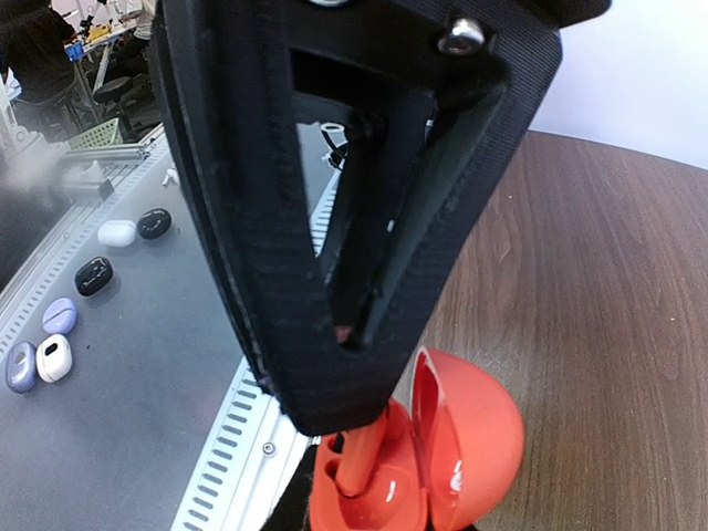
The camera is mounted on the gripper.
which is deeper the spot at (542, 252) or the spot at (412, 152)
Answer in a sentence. When the spot at (542, 252) and the spot at (412, 152) are compared by camera distance, the farther is the spot at (542, 252).
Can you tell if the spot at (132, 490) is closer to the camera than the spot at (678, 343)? yep
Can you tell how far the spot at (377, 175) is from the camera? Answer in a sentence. The camera is separated from the spot at (377, 175) by 7.6 cm.
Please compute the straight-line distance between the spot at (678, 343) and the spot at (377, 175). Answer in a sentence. Measured point to point, the spot at (678, 343) and the spot at (377, 175) are 38.9 cm apart.
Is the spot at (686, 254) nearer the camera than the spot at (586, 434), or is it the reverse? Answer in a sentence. Out of the spot at (686, 254) and the spot at (586, 434), closest to the camera is the spot at (586, 434).
